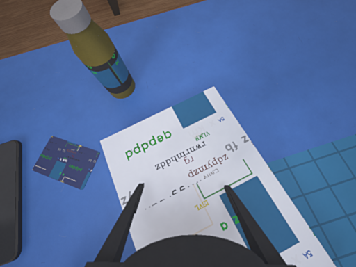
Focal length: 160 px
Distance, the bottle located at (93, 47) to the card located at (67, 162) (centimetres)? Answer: about 15.9 cm
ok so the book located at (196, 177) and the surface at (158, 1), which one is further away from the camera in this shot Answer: the surface at (158, 1)
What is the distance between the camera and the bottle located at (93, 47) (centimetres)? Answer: about 16.5 cm
